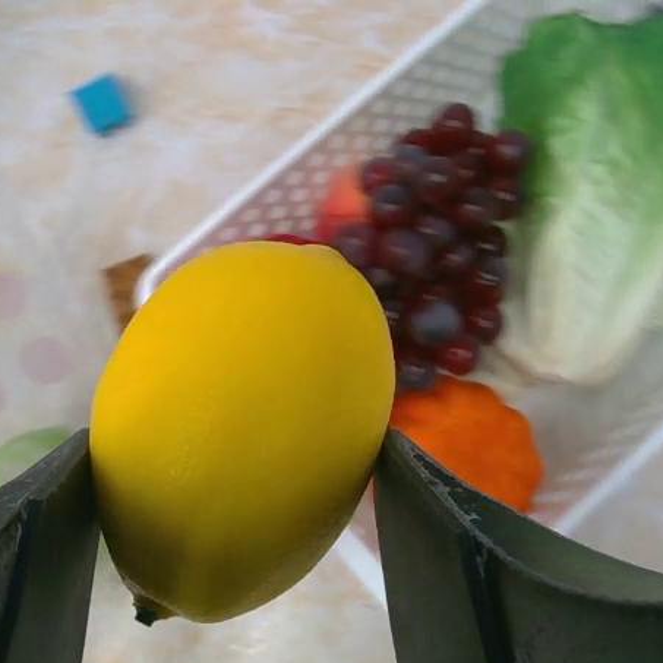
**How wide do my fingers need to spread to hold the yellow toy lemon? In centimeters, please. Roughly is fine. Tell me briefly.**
Around 6 centimetres across.

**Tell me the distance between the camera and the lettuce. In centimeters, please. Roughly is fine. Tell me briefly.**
27 centimetres, roughly.

